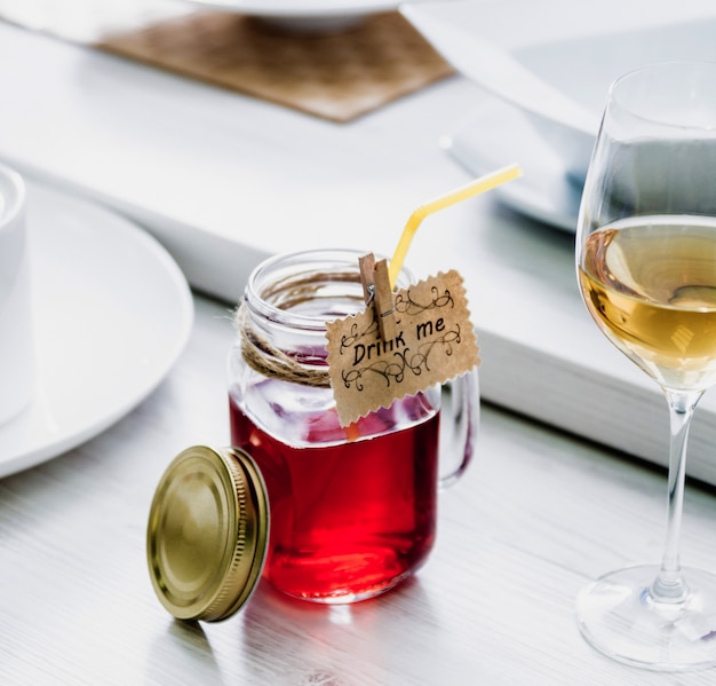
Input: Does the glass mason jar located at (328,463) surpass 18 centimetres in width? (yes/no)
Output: no
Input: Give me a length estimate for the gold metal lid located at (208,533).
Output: 6 centimetres
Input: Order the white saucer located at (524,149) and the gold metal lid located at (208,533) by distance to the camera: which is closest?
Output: the gold metal lid
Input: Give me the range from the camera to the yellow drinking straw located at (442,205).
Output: 76 centimetres
